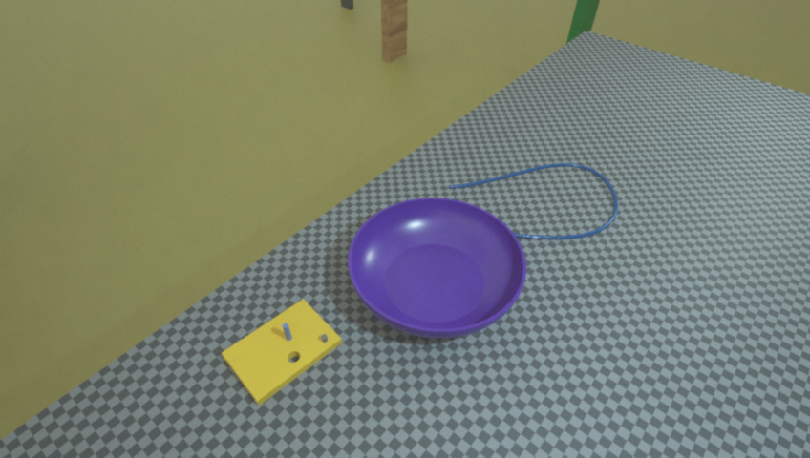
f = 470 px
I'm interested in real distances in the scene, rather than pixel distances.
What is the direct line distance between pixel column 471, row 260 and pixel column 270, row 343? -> 22.5 centimetres.
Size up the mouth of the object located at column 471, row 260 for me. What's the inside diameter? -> 17.1 centimetres.
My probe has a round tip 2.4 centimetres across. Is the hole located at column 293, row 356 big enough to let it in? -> No.
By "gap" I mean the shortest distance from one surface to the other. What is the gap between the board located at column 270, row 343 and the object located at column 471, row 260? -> 3.9 centimetres.
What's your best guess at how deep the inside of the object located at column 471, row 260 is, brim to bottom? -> 3.9 centimetres.
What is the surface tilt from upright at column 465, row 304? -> 90 degrees.
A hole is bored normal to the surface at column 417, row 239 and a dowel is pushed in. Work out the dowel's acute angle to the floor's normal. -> 28 degrees.
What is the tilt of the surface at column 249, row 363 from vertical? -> 90 degrees.
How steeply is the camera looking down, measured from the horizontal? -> 45 degrees.
